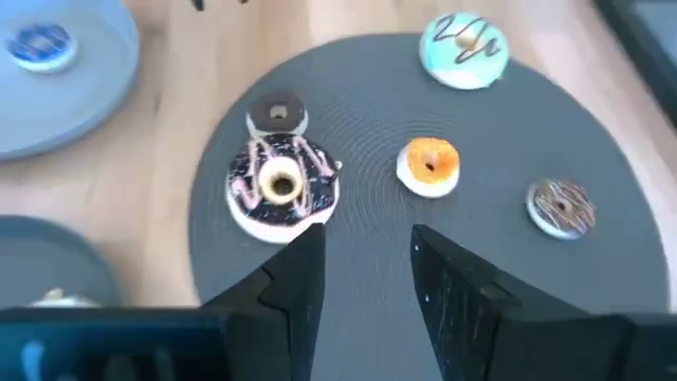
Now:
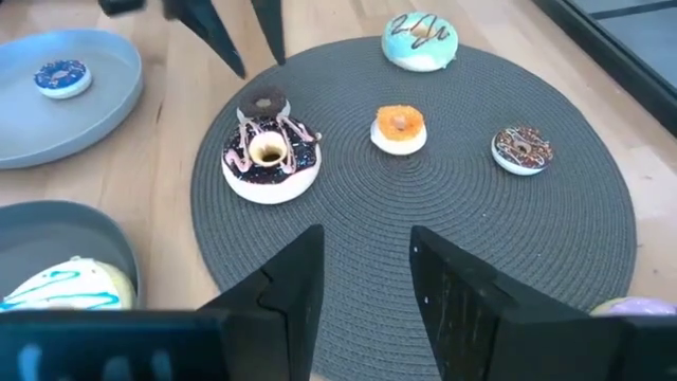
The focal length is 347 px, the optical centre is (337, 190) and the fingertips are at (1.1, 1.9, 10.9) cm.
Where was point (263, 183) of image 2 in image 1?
[273, 224]
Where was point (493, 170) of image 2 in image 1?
[527, 229]
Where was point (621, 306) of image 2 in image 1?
out of view
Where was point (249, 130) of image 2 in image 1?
[260, 153]
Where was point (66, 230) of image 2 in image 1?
[44, 251]
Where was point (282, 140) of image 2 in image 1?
[298, 170]
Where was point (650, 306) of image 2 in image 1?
out of view
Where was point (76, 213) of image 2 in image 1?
[56, 233]
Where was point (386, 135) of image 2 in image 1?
[415, 173]
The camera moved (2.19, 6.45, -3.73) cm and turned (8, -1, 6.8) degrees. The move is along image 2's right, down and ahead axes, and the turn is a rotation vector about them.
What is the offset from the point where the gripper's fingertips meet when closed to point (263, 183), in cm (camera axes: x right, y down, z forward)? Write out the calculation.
Match in image 1: (273, 224)
Lens distortion: small
Without the rotation = (273, 224) rotated by (-8, 1, -6.8) degrees = (285, 281)
Disparity in y = 281 − 183 = 98 px
Pixels from centre = 281 − 190 = 91 px
Depth = (focal length × move down − pixels from centre × move ahead) ÷ disparity = (347 × 6.45 − 91 × (-3.73)) ÷ 98 = (2238.15 − (-339.43)) ÷ 98 = 2577.58 ÷ 98 = 26.3 cm
Right of the camera = (x − centre x) × depth ÷ focal length = (263 − 337) × 26.3 ÷ 347 = -5.6 cm
Down from the camera = (y − centre y) × depth ÷ focal length = (183 − 190) × 26.3 ÷ 347 = -0.5 cm
Offset = (right, down, depth) − fingertips = (-5.6, -0.5, 26.3) − (1.1, 1.9, 10.9) = (-6.7, -2.4, 15.4) cm
Would the fingertips close on that exact spot? no
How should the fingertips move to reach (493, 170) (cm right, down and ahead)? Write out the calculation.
Match in image 1: (527, 229)
Lens distortion: small
Without the rotation = (527, 229) rotated by (-8, 1, -6.8) degrees = (545, 256)
Disparity in y = 256 − 170 = 86 px
Pixels from centre = 256 − 190 = 66 px
Depth = (focal length × move down − pixels from centre × move ahead) ÷ disparity = (347 × 6.45 − 66 × (-3.73)) ÷ 86 = (2238.15 − (-246.18)) ÷ 86 = 2484.33 ÷ 86 = 28.9 cm
Right of the camera = (x − centre x) × depth ÷ focal length = (493 − 337) × 28.9 ÷ 347 = 13.0 cm
Down from the camera = (y − centre y) × depth ÷ focal length = (170 − 190) × 28.9 ÷ 347 = -1.7 cm
Offset = (right, down, depth) − fingertips = (13.0, -1.7, 28.9) − (1.1, 1.9, 10.9) = (11.9, -3.6, 18.0) cm
Would the fingertips close on that exact spot? no
